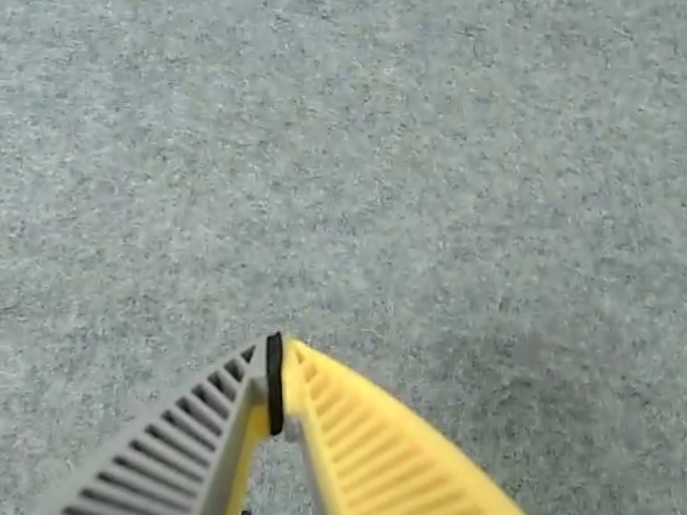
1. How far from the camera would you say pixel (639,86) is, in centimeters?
Depth: 44.8 centimeters.
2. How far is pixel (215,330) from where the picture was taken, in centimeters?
I'd estimate 32.5 centimeters.
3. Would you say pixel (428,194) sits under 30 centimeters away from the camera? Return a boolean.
False
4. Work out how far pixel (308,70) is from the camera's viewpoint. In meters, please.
That's 0.409 meters.
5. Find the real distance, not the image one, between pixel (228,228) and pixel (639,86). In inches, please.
roughly 11.7 inches
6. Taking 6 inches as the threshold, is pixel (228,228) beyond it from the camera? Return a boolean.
True
